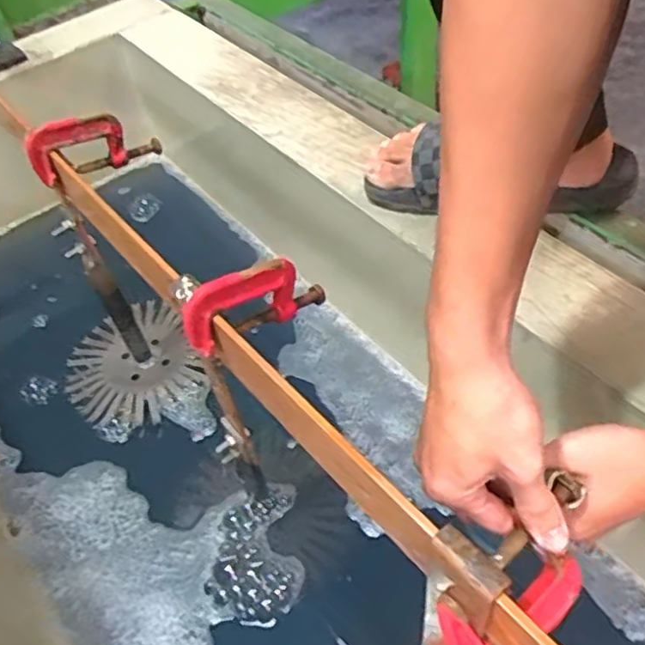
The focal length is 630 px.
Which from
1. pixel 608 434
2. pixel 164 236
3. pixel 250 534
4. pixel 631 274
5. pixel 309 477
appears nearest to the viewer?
pixel 608 434

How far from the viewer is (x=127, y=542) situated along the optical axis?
27.40 inches

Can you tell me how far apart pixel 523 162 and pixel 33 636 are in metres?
0.629

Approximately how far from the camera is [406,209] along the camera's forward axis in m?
0.652

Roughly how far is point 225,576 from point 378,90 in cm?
59.7

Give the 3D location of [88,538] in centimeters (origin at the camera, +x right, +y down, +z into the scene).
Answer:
(-25.9, 23.8, 70.2)

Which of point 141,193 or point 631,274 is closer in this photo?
point 631,274

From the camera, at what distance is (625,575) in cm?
61.8

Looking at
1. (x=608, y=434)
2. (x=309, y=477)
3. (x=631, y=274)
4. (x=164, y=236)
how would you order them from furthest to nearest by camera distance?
(x=164, y=236), (x=309, y=477), (x=631, y=274), (x=608, y=434)

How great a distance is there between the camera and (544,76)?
270mm

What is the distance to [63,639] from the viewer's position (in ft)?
2.061

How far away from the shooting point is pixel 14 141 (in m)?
1.048

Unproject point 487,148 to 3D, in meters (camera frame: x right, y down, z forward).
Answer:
(0.074, -0.078, 0.283)

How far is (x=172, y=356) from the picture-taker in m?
0.863

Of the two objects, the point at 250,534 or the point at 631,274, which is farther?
the point at 250,534

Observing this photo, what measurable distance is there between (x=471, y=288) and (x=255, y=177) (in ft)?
2.083

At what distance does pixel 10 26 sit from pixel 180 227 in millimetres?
515

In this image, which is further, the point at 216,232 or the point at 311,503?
the point at 216,232

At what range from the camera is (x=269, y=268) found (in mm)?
455

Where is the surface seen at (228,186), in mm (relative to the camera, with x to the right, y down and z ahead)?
(-133, -191, 890)

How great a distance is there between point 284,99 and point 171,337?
1.175ft

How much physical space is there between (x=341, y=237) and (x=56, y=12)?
83.6 cm

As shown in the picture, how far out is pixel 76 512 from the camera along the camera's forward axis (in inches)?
28.48
